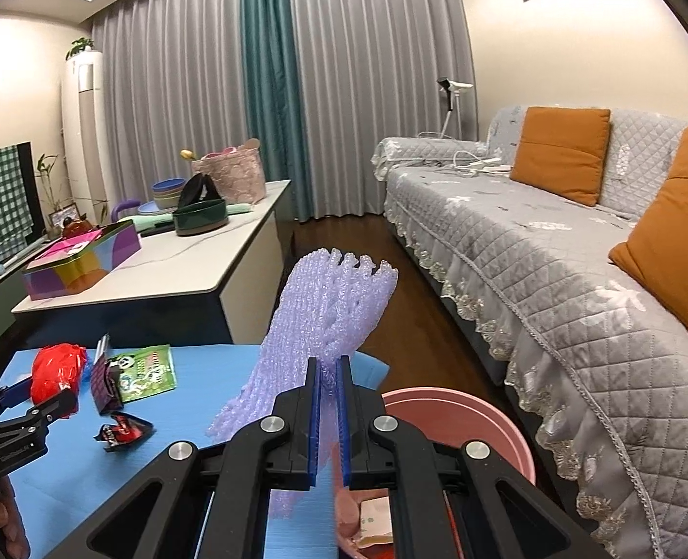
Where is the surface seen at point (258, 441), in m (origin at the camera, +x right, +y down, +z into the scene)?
(-0.022, 0.042, 0.066)

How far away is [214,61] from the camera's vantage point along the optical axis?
160.1 centimetres

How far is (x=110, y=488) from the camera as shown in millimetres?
181

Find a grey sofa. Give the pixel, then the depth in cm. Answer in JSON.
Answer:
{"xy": [570, 277], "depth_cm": 36.5}

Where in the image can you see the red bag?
(56, 369)

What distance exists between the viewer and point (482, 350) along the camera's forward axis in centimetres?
67.6

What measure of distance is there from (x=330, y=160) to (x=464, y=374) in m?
1.782

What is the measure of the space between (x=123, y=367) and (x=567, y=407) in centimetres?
67.9

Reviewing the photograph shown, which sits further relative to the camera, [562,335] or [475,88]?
[475,88]

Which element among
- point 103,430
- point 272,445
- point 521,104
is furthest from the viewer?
point 521,104

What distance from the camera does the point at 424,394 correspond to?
36.3 cm

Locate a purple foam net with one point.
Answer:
(328, 316)

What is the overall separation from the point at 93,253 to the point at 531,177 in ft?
4.819

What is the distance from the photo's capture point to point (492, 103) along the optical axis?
64.24 inches

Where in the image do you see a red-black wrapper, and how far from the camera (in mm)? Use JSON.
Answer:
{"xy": [124, 427], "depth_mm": 241}

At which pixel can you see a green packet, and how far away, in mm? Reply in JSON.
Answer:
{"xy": [146, 372], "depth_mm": 342}

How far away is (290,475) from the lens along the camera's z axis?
6.1 cm

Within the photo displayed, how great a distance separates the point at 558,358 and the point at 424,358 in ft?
1.541

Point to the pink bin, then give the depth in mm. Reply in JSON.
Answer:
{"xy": [454, 406], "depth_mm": 352}

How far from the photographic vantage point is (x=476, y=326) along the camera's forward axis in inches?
26.79

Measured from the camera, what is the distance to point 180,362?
0.375m

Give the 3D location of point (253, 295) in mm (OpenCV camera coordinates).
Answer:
(-181, 32, 576)

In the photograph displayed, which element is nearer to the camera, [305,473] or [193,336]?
[305,473]
